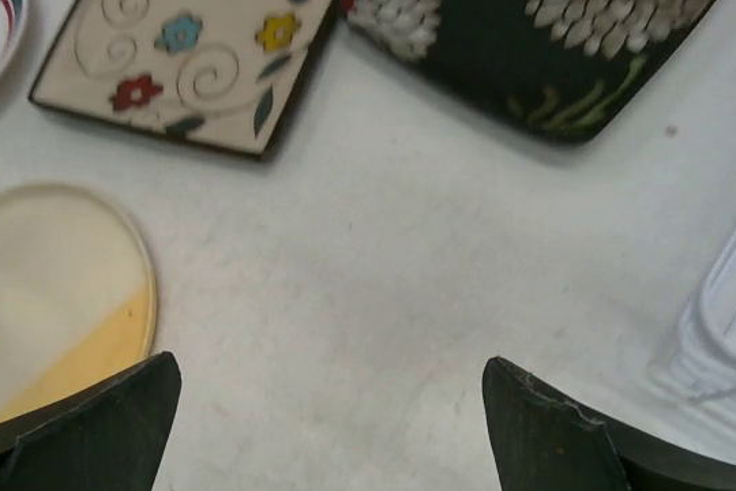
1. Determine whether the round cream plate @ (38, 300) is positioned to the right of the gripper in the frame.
no
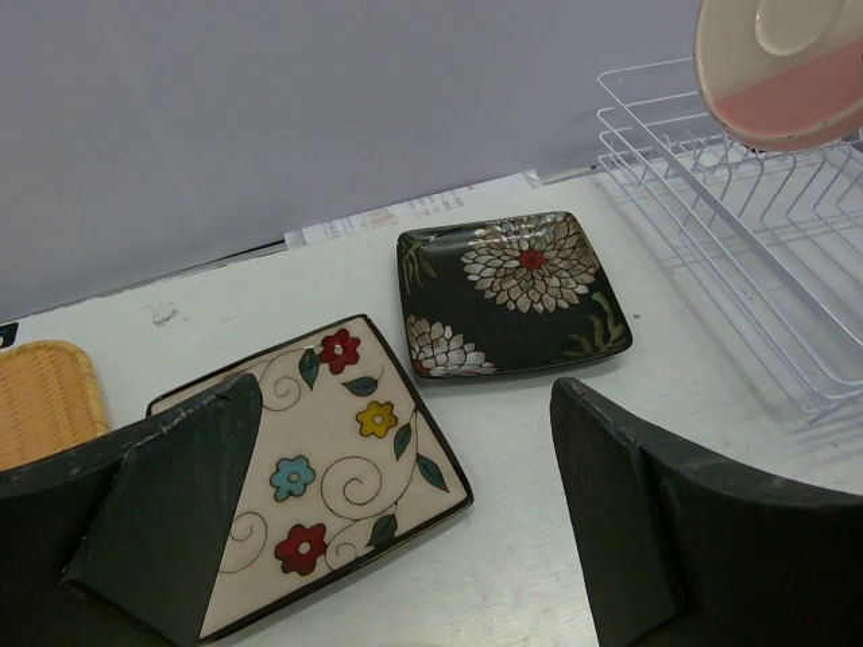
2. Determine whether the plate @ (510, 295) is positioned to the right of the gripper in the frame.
yes
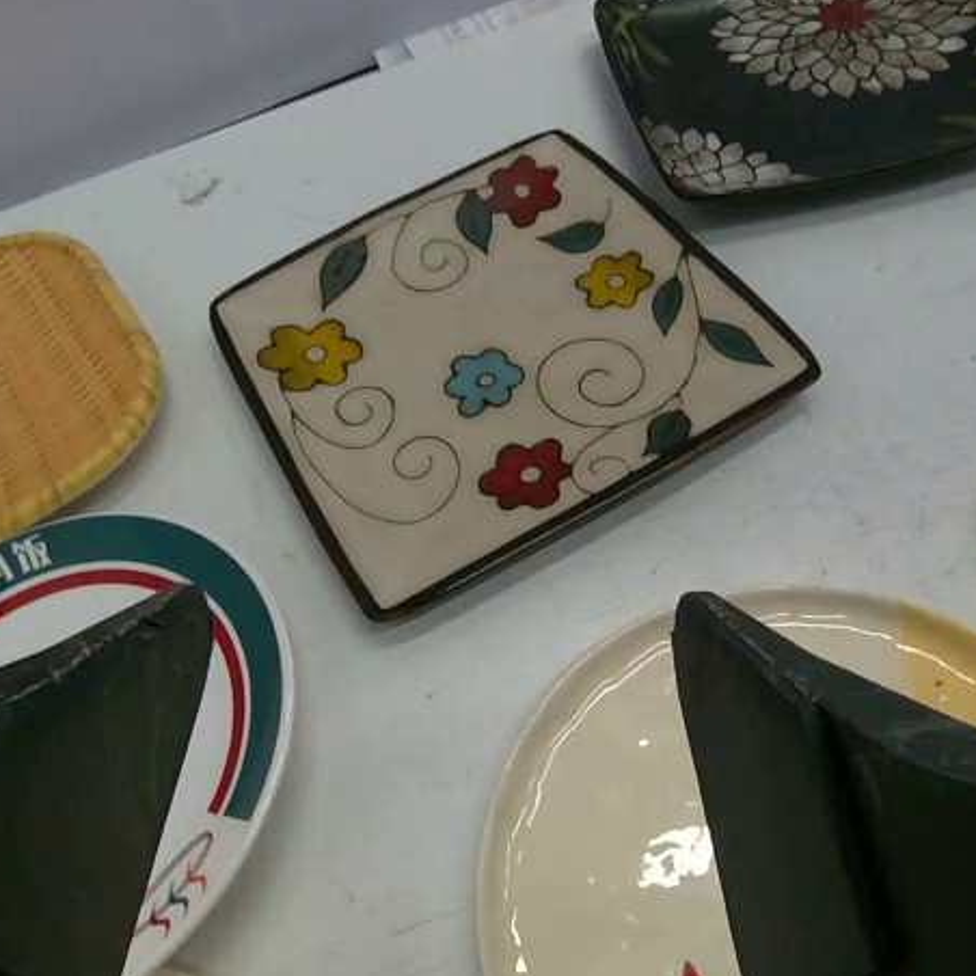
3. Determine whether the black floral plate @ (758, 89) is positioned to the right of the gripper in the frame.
yes
